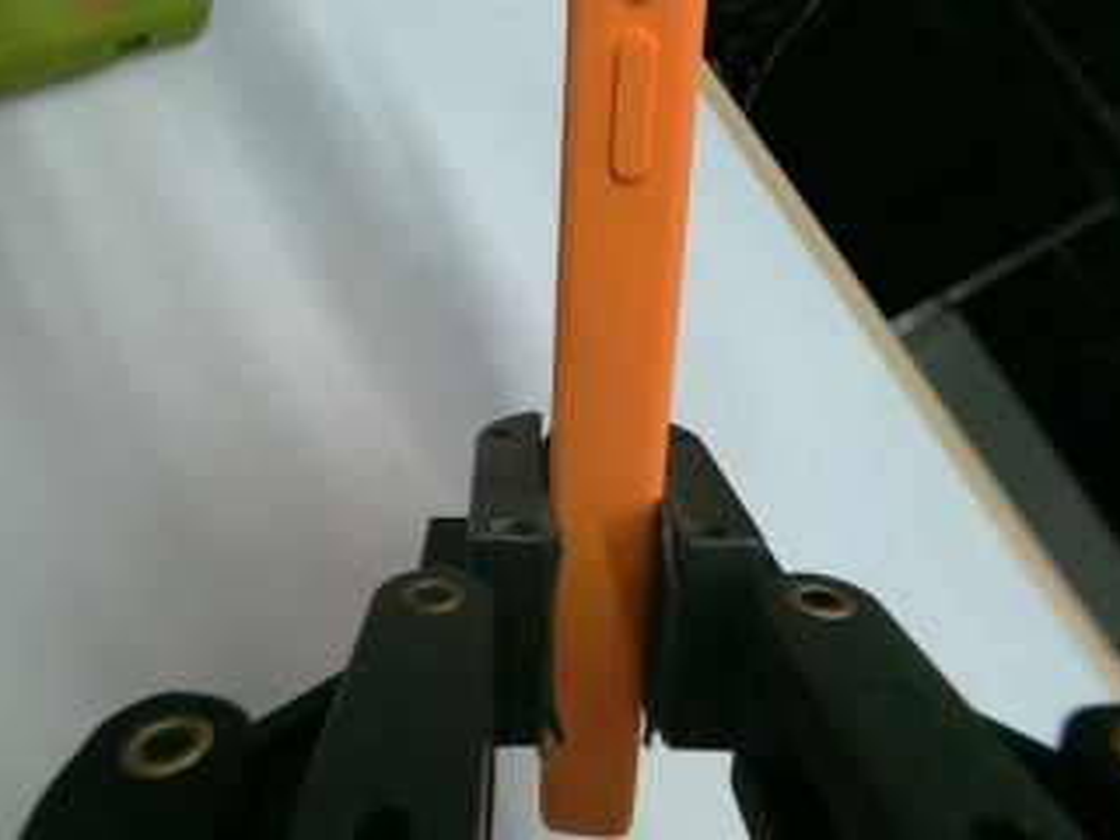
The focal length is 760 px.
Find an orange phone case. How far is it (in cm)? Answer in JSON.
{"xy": [635, 36], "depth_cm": 6.9}
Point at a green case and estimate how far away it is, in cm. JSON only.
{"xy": [47, 40], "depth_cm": 15.2}
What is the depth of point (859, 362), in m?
0.34
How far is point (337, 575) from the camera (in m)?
0.15
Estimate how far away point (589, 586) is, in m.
0.08
